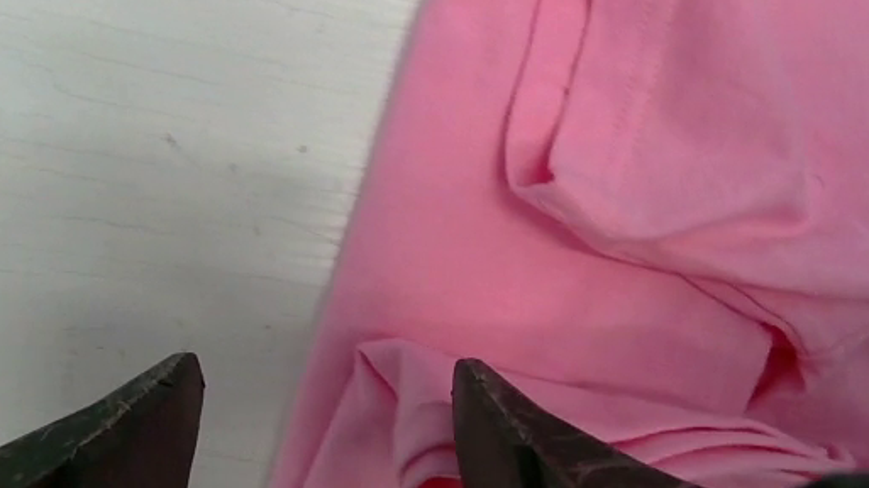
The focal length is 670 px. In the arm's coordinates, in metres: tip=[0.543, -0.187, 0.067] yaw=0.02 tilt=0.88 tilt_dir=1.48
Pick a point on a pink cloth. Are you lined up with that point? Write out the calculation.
Pink cloth: at (634, 190)
Spot straight below the gripper: (310, 353)
Gap right in the image ~ 0.089 m
Gap up in the image ~ 0.046 m
Image right, in the arm's axes = (cos(yaw), sin(yaw)) = (cos(0.02), sin(0.02)) = (1.000, 0.020)
Image up, in the arm's axes = (-sin(yaw), cos(yaw)) = (-0.020, 1.000)
Move = gap right * image right + gap up * image up = 0.089 * (1.000, 0.020) + 0.046 * (-0.020, 1.000) = (0.088, 0.048) m
Target = tip + move = (0.543, -0.187) + (0.088, 0.048) = (0.631, -0.139) m
Distance to move = sqrt(0.088**2 + 0.048**2) = 0.100 m
Lined up (within 0.02 m)? 0.100 >= 0.02, so no
